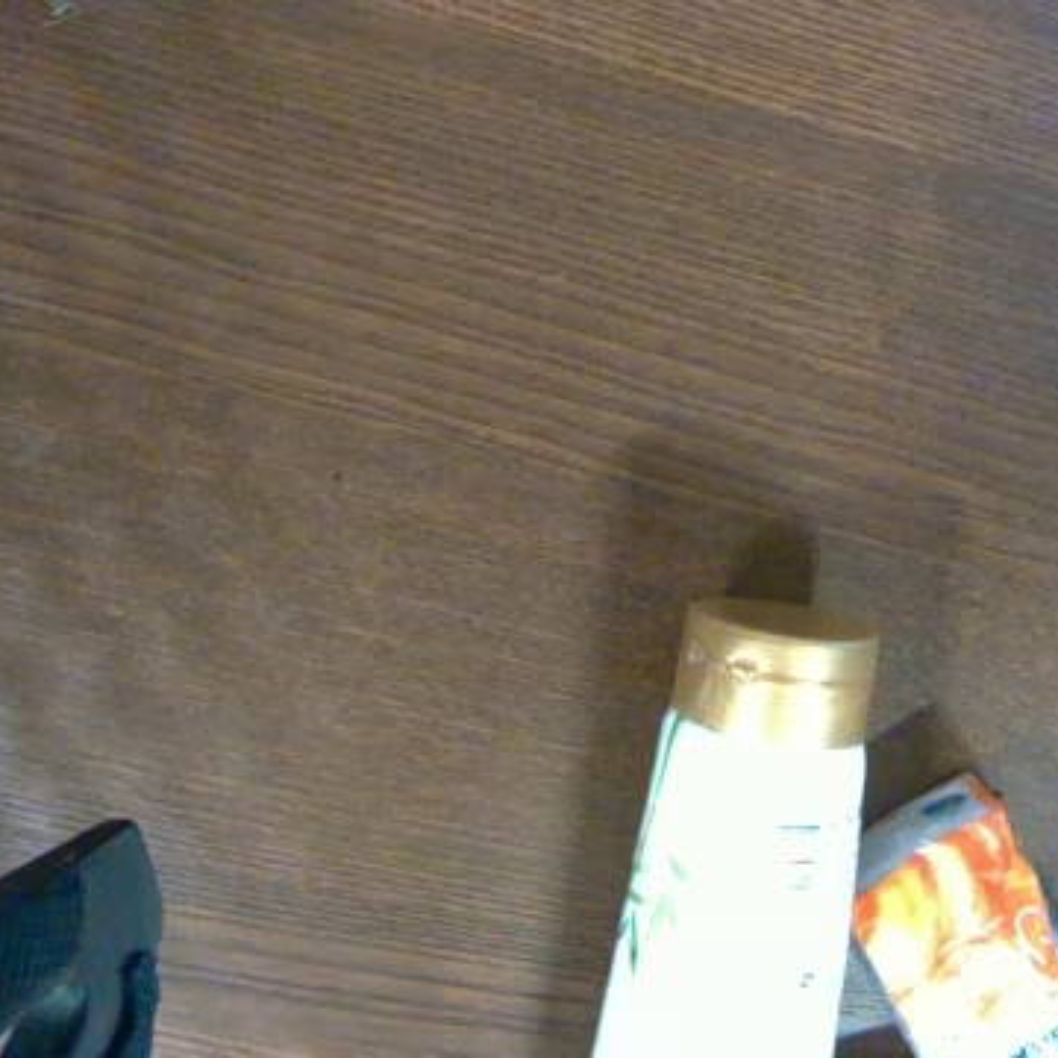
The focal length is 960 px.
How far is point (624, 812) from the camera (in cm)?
26.5
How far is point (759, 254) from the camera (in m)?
0.25
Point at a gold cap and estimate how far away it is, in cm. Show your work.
Pixel: (780, 659)
Edge pixels: (682, 655), (870, 690)
Size in the image = sqrt((870 - 682)^2 + (690 - 655)^2) = 191 px
Real size: about 4.4 cm
Distance from the camera = focal length * real size / size in the image = 960 * 4.4 / 191 = 22.1 cm
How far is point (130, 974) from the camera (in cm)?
9.0
